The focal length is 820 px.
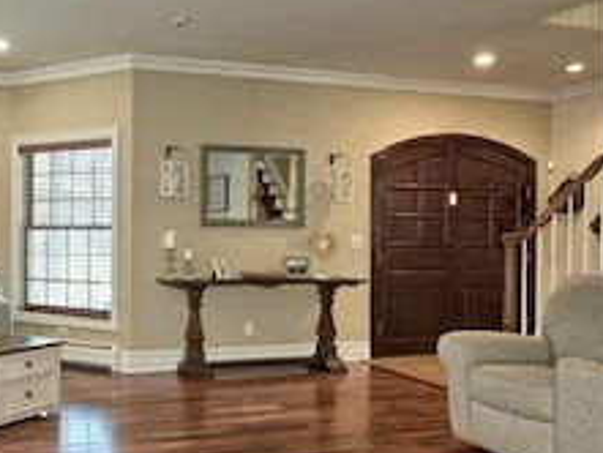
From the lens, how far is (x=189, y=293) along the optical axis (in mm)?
6773

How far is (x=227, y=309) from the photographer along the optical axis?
23.7ft

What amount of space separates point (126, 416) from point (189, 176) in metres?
2.60

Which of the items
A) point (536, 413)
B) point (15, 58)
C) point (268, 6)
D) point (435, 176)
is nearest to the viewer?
point (536, 413)

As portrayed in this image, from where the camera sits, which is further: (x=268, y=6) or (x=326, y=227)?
(x=326, y=227)

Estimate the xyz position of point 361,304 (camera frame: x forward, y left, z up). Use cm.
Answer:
(789, -52, -74)

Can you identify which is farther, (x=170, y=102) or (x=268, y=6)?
(x=170, y=102)

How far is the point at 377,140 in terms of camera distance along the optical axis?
26.4 feet

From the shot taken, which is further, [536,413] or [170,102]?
[170,102]

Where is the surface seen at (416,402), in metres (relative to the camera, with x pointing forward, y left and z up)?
(5.91, -0.77, -1.24)

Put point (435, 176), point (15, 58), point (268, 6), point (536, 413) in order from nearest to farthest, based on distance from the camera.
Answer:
point (536, 413) < point (268, 6) < point (15, 58) < point (435, 176)

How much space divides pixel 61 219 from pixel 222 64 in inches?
76.9

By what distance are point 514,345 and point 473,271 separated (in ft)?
12.6

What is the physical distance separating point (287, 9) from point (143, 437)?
2970 mm

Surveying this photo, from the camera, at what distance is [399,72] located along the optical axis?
7798 millimetres

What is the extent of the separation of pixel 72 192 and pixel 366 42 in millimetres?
2758

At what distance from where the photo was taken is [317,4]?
18.3 ft

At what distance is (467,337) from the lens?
15.3ft

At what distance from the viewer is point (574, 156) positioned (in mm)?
8678

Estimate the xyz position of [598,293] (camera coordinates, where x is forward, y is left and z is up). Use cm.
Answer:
(468, -153, -37)

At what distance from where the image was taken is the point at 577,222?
21.2 feet

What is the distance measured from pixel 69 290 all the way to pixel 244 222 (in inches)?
66.0

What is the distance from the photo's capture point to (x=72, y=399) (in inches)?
218
